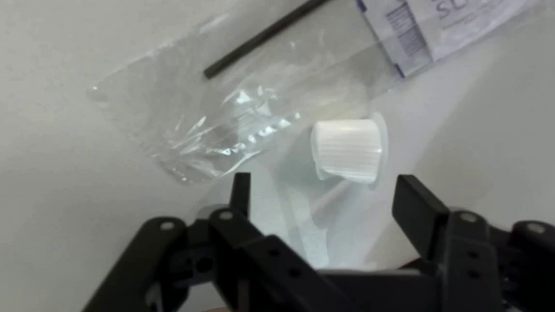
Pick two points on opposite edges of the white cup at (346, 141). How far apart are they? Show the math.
True size ≈ 2.6 cm
Edge pixels: (346, 120), (348, 179)
Size in the image = √((348 - 346)² + (179 - 120)²) = 59 px
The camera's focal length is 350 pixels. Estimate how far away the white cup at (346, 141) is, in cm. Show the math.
Depth = focal length × true size / size in the image = 350 × 2.6 / 59 = 15.4 cm
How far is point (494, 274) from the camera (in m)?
0.087
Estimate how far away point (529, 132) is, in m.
0.193
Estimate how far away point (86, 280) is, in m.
0.215
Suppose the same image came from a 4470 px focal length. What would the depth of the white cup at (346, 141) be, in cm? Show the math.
Depth = focal length × true size / size in the image = 4470 × 2.6 / 59 = 197.0 cm
